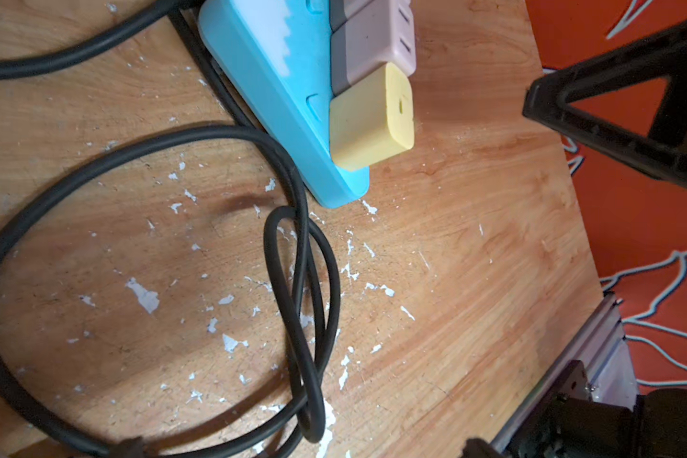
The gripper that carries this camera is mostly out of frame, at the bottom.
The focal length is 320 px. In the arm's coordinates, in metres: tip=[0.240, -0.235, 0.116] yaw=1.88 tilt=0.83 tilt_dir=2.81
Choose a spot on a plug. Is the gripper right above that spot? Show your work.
Plug: pixel (375, 39)
Going straight down, the gripper lands at: (200, 396)
Offset right in the picture ≈ 0.068 m
Offset up in the picture ≈ 0.185 m
Picture right, in the arm's axes = (cos(yaw), sin(yaw)) = (cos(1.88), sin(1.88)) = (-0.304, 0.953)
Picture up, in the arm's axes = (-sin(yaw), cos(yaw)) = (-0.953, -0.304)
Move = offset right × picture right + offset up × picture up = 0.068 × (-0.304, 0.953) + 0.185 × (-0.953, -0.304) = (-0.197, 0.009) m
Goal = tip + move = (0.240, -0.235) + (-0.197, 0.009) = (0.043, -0.226) m
Length of the move = √((-0.197)² + 0.009²) = 0.197 m
Lined up (within 0.02 m)? 0.197 ≥ 0.02, so no
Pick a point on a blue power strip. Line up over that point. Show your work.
Blue power strip: pixel (266, 34)
Going straight down, the gripper lands at: (200, 396)
Offset right in the picture ≈ 0.012 m
Offset up in the picture ≈ 0.179 m
Picture right, in the arm's axes = (cos(yaw), sin(yaw)) = (cos(1.88), sin(1.88)) = (-0.304, 0.953)
Picture up, in the arm's axes = (-sin(yaw), cos(yaw)) = (-0.953, -0.304)
Move = offset right × picture right + offset up × picture up = 0.012 × (-0.304, 0.953) + 0.179 × (-0.953, -0.304) = (-0.174, -0.043) m
Goal = tip + move = (0.240, -0.235) + (-0.174, -0.043) = (0.066, -0.278) m
Length of the move = √((-0.174)² + (-0.043)²) = 0.179 m
Lined up before the move (within 0.02 m)? 0.179 ≥ 0.02, so no
